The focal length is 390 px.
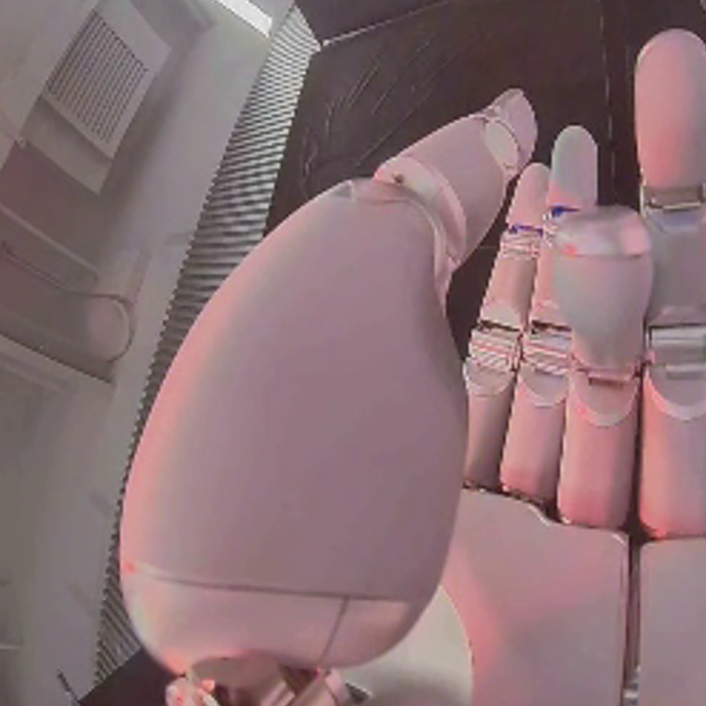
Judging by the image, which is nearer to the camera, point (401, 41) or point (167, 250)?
point (401, 41)

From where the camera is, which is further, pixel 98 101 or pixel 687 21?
pixel 98 101

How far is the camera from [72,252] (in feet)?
5.175

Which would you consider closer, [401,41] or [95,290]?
[401,41]

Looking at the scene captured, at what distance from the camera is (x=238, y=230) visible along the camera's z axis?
1333 millimetres

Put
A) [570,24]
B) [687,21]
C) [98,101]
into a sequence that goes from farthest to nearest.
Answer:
[98,101]
[570,24]
[687,21]

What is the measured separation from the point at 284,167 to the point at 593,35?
40.31 inches

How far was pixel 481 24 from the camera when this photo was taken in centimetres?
95.0

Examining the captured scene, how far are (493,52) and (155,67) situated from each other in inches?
70.89

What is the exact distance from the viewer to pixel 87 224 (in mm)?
1619

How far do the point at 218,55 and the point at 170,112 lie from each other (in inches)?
16.47

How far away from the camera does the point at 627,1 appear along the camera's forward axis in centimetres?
67.0

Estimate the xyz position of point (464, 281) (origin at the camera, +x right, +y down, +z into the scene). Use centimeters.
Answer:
(22.2, -11.3, 75.1)

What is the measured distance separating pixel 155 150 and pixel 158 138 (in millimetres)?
60

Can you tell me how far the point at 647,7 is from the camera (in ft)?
2.069

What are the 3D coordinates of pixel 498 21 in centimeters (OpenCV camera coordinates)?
(41.3, -78.2, 91.4)

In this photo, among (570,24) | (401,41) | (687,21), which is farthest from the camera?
(401,41)

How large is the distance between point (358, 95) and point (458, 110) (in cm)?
40.8

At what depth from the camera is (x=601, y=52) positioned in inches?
27.31

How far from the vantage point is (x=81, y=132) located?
58.73 inches

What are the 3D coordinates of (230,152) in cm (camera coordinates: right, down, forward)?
(-55.3, -66.8, 156.6)

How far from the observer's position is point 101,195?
165.9cm

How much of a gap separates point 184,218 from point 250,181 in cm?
41.9
